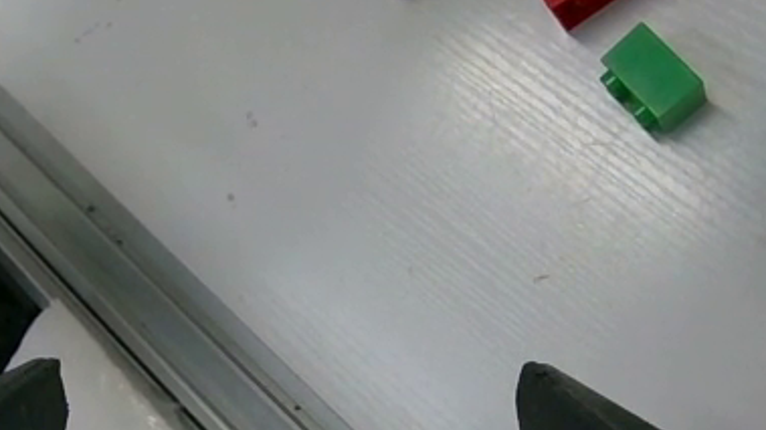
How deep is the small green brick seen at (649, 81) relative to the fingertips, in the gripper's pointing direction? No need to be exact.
Close to 15 centimeters.
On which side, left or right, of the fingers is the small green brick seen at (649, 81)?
From what I can see, right.
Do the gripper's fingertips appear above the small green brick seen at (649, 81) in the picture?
No.
